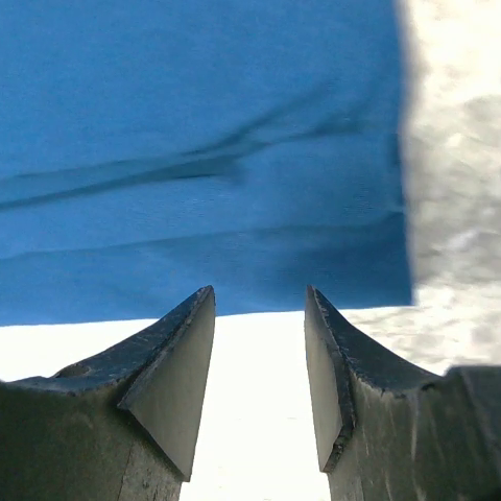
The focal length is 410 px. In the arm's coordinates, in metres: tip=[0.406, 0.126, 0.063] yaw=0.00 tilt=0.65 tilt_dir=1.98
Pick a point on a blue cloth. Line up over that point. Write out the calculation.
Blue cloth: pixel (135, 153)
Going straight down, the gripper lands at: (289, 262)
Offset right in the image ≈ -0.075 m
Offset up in the image ≈ 0.048 m
Image right, in the arm's axes = (cos(yaw), sin(yaw)) = (cos(0.00), sin(0.00)) = (1.000, 0.000)
Image up, in the arm's axes = (-sin(yaw), cos(yaw)) = (0.000, 1.000)
Move = offset right * image right + offset up * image up = -0.075 * (1.000, 0.000) + 0.048 * (0.000, 1.000) = (-0.075, 0.048) m
Goal = tip + move = (0.406, 0.126) + (-0.075, 0.048) = (0.331, 0.174) m
Length of the move = sqrt((-0.075)^2 + 0.048^2) = 0.089 m
Already lined up (within 0.02 m)? 0.089 >= 0.02, so no
